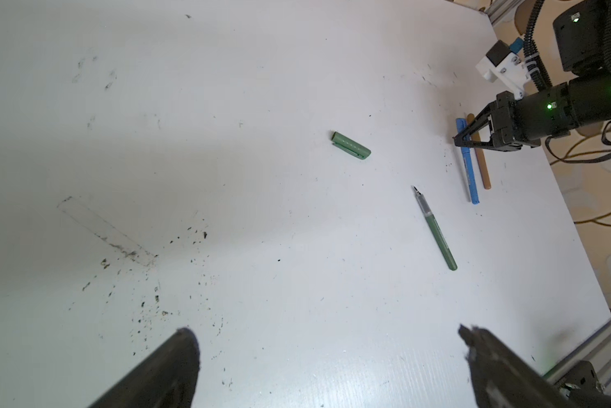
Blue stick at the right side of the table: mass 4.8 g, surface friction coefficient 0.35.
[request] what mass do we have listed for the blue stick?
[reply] 4.8 g
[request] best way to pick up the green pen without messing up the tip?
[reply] Grip it mid-barrel, avoid the nib
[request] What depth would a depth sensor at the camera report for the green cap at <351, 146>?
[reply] approx. 0.372 meters
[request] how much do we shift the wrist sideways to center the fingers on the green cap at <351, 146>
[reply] 0.026 meters right
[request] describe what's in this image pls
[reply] A wrist camera looks down on a scuffed white table with green, blue and brown stick-like items on it and another black robot arm reaching in from the right.
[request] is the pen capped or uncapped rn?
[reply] The pen is uncapped.
